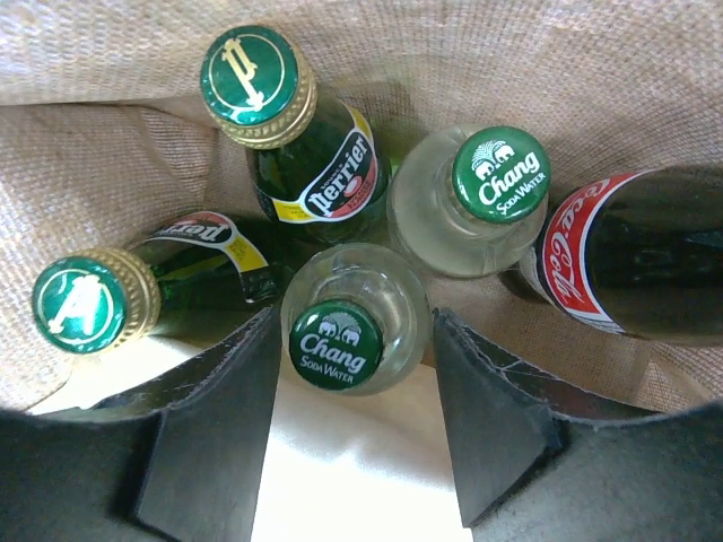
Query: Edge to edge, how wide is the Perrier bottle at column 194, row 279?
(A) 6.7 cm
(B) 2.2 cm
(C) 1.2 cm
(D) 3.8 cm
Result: (D)
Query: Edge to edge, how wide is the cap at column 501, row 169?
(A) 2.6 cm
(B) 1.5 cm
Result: (A)
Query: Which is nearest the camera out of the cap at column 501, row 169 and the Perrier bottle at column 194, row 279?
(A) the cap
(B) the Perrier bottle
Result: (A)
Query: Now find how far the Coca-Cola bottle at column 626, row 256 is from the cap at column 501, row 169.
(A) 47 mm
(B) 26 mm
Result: (A)
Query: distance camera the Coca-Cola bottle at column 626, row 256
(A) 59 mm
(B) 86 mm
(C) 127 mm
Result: (C)
